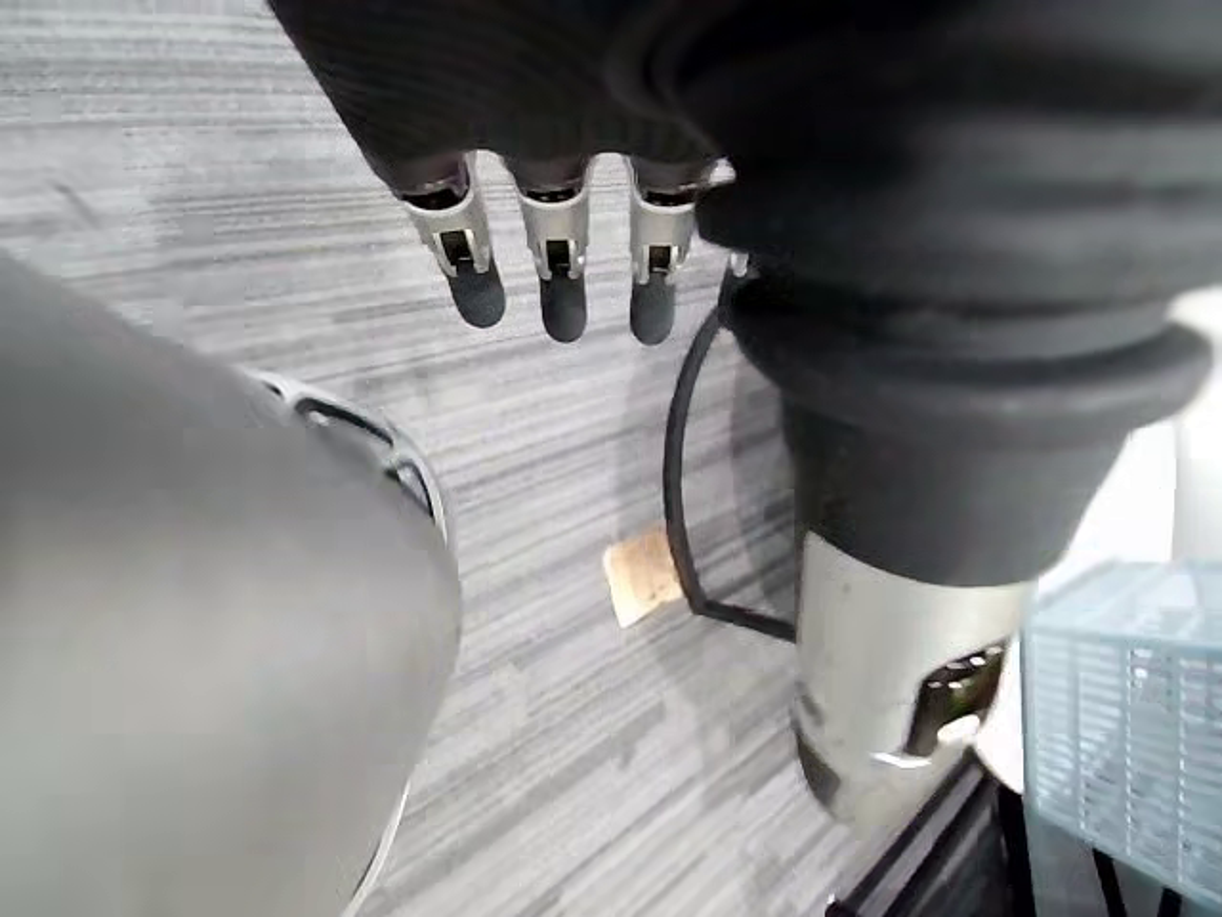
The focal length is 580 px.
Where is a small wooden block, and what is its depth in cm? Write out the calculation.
Location: (638, 564)
Opposite edges: (631, 540), (650, 610)
Size in the image = √((650 - 631)² + (610 - 540)²) = 73 px
True size ≈ 10.0 cm
Distance = focal length · true size / size in the image = 580 · 10.0 / 73 = 79.5 cm
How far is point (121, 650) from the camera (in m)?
0.106
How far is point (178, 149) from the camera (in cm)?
47.6
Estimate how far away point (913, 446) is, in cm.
6.8
